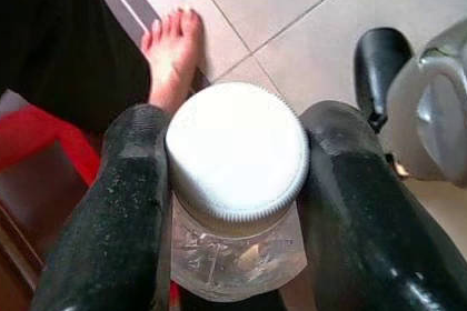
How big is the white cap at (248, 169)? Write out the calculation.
Real span ≈ 2.8 cm
Edges: (184, 104), (286, 207)
Span in the image = √((286 - 184)² + (207 - 104)²) = 145 px
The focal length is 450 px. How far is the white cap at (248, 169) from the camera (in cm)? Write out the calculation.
Distance = focal length × real span / span in the image = 450 × 2.8 / 145 = 8.7 cm
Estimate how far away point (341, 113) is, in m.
0.09
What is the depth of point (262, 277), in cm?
12.1
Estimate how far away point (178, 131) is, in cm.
8.7
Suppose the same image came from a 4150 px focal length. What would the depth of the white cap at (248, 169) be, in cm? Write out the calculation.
Distance = focal length × real span / span in the image = 4150 × 2.8 / 145 = 80.1 cm
